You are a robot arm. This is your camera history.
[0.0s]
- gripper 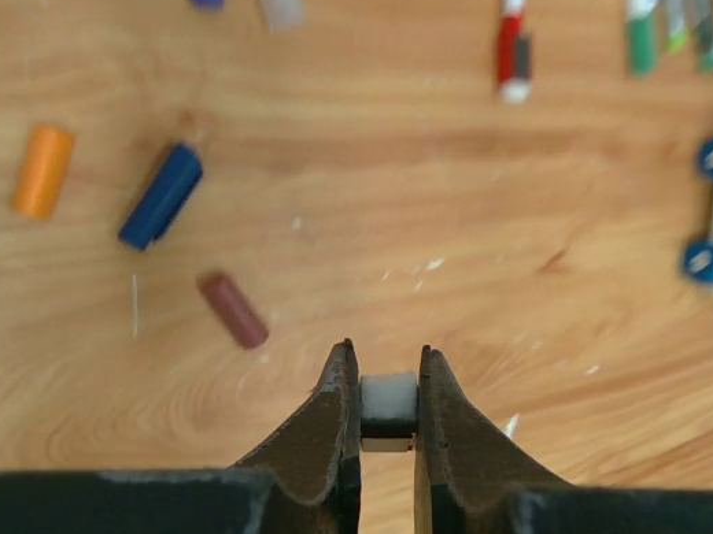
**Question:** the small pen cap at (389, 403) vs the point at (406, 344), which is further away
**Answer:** The point at (406, 344).

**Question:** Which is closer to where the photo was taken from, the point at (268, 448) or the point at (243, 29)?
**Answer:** The point at (268, 448).

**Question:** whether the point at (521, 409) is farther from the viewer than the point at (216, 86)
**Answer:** Yes.

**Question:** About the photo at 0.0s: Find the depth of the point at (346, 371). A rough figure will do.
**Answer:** 122 mm.

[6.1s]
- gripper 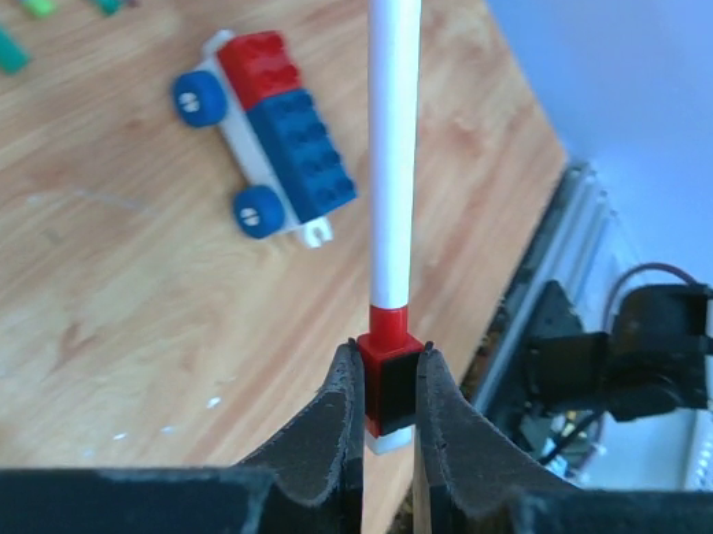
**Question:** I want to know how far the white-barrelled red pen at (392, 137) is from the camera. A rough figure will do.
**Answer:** 119 mm.

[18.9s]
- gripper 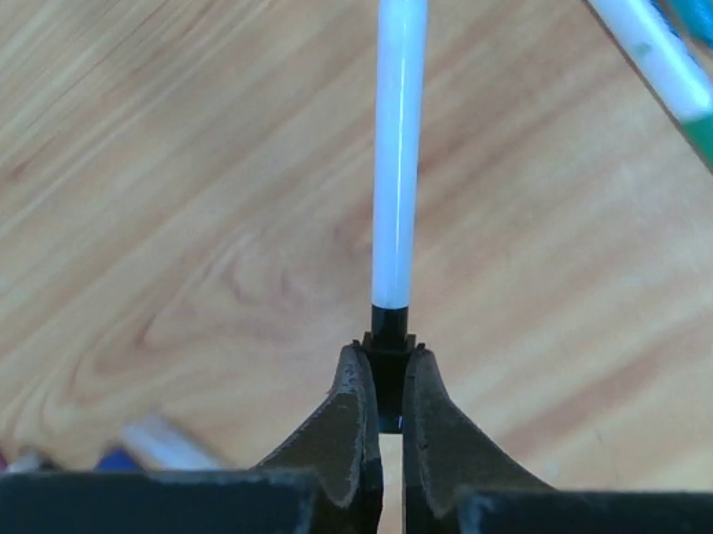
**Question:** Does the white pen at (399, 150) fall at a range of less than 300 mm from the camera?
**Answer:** Yes.

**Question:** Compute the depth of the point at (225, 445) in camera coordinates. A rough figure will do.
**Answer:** 220 mm.

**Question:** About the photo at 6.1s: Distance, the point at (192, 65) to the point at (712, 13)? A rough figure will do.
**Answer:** 483 mm.

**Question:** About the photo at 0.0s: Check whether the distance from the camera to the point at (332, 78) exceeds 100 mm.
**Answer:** Yes.

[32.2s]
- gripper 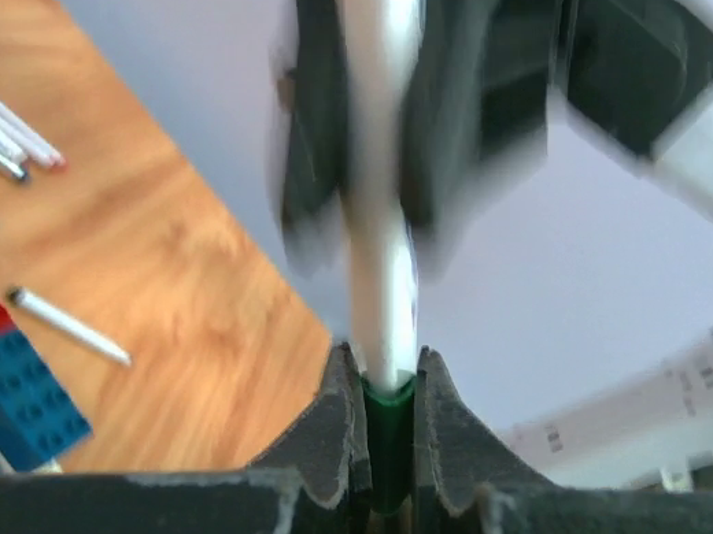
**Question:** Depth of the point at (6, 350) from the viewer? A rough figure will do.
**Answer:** 285 mm.

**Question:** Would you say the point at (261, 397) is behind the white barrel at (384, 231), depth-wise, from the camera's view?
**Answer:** Yes.

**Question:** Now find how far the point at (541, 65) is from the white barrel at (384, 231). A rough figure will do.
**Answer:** 76 mm.

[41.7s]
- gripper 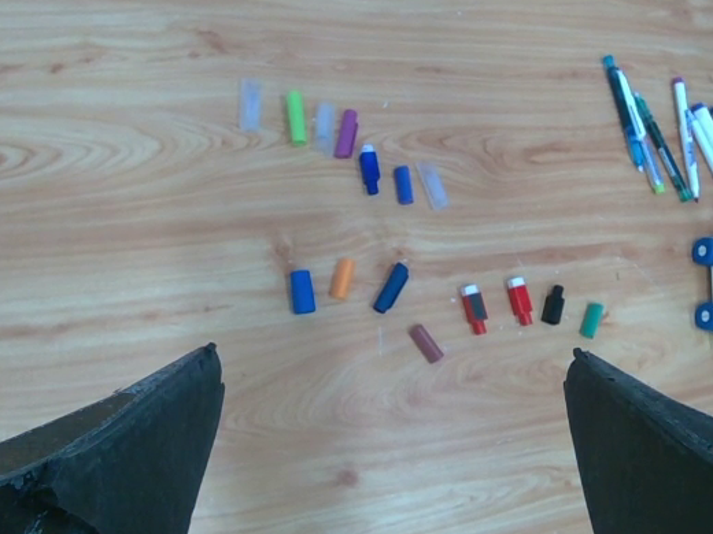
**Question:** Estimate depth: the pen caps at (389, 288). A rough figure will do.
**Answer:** 459 mm.

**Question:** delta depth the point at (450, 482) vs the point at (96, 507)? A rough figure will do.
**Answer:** 358 mm.

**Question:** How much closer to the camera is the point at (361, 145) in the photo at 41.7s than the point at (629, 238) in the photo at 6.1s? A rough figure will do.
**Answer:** 230 mm.

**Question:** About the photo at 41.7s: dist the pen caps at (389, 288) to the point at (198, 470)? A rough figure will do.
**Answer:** 334 mm.

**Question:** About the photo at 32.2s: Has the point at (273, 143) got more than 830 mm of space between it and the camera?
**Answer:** No.

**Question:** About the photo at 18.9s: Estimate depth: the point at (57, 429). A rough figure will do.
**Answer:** 227 mm.

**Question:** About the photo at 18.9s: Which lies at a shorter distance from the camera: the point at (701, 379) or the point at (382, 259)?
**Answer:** The point at (382, 259).

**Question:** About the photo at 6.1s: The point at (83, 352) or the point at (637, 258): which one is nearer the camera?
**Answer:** The point at (83, 352).

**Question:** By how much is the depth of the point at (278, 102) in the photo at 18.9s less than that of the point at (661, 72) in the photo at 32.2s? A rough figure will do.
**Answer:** 33 mm.

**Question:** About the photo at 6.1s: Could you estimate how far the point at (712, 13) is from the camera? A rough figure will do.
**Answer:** 533 mm.

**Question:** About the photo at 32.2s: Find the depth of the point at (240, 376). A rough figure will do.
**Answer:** 504 mm.

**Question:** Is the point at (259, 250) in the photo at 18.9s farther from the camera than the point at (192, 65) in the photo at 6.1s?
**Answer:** No.

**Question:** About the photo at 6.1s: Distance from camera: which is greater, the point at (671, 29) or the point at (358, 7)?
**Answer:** The point at (671, 29).

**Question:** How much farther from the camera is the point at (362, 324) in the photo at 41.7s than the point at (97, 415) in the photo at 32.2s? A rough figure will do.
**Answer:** 91 mm.

